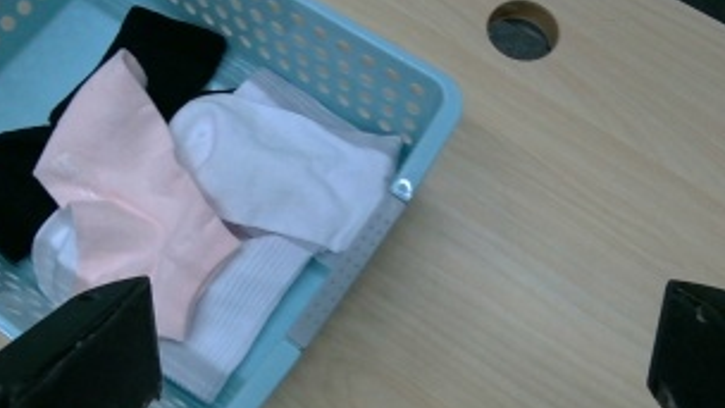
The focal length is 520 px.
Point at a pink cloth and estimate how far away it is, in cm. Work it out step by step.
Position in the image: (110, 172)
Edges: (65, 112), (186, 328)
Span in the image = √((186 − 65)² + (328 − 112)²) = 248 px
True span ≈ 13.9 cm
Distance = focal length × true span ÷ span in the image = 520 × 13.9 ÷ 248 = 29.1 cm
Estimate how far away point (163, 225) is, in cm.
29.3
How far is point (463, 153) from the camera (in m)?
0.329
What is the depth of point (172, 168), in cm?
28.9
